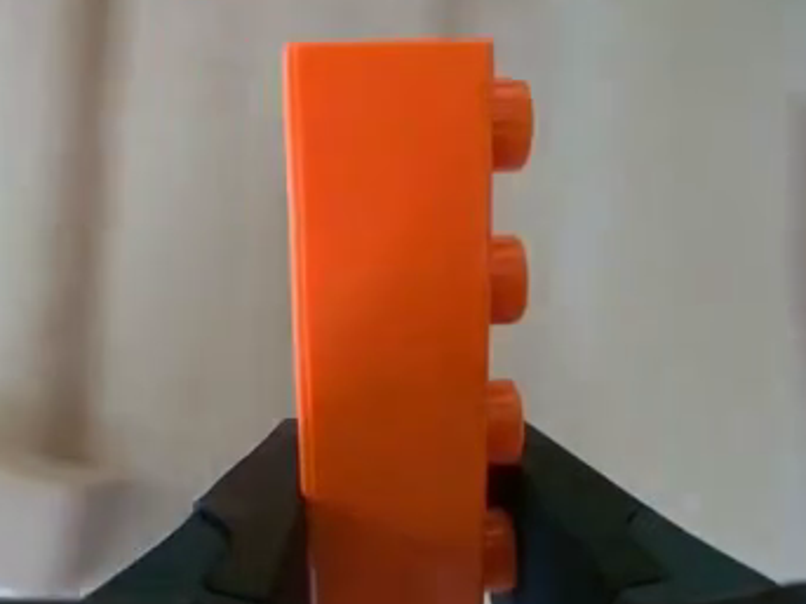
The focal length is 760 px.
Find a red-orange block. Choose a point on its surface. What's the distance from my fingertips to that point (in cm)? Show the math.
Where the fingertips would meet: pixel (400, 455), depth ≈ 11.0 cm
Red-orange block: pixel (391, 316), depth ≈ 8.0 cm
Ahead = object depth - fingertip depth = 8.0 - 11.0 = -3.0 cm
Right of the fingertips ≈ -0.4 cm
Down from the fingertips ≈ -2.0 cm
Total distance = √(ahead² + right² + down²) = √((-3.0)² + (-0.4)² + (-2.0)²) = 3.6 cm
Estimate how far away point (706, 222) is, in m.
0.196
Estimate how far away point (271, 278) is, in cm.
21.0
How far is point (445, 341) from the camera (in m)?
0.081
